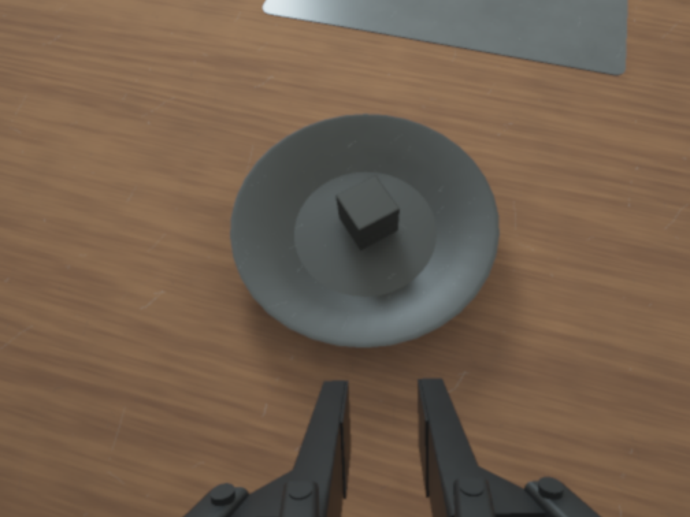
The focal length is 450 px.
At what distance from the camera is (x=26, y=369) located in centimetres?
26.9

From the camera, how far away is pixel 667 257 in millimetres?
272

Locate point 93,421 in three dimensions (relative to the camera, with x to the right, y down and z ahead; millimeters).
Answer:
(-134, 88, 253)

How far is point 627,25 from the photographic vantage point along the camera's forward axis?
362mm

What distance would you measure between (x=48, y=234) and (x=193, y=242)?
9.6 cm

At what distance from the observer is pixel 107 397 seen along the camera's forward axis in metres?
0.26

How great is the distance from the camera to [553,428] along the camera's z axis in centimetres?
23.5

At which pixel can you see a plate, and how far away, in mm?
[325,259], 282 mm

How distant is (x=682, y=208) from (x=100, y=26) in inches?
18.53

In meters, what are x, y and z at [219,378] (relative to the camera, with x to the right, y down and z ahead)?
(-0.069, 0.067, 0.259)

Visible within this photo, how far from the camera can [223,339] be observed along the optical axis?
268 mm

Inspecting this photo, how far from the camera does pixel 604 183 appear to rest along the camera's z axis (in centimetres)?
29.8

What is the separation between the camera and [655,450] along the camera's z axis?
0.23 m

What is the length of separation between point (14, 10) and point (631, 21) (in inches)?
20.78
